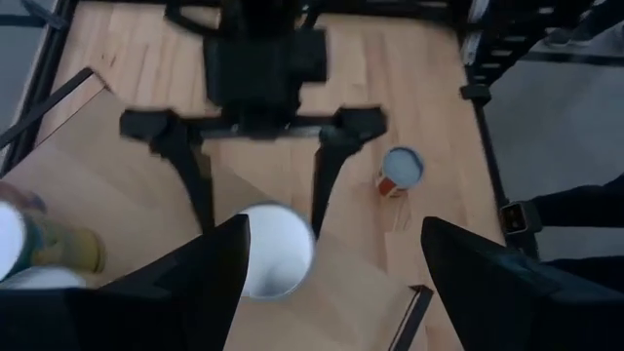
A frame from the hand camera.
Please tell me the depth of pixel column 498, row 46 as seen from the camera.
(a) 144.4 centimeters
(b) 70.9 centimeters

(b) 70.9 centimeters

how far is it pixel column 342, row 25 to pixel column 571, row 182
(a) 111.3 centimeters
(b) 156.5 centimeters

(b) 156.5 centimeters

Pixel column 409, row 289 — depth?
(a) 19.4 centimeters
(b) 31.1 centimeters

(b) 31.1 centimeters

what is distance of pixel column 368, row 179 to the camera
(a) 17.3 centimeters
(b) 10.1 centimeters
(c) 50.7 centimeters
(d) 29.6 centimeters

(c) 50.7 centimeters

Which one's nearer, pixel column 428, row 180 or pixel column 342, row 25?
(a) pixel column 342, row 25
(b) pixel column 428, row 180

(b) pixel column 428, row 180

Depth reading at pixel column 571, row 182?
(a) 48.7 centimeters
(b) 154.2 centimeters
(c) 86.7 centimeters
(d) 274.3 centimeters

(b) 154.2 centimeters

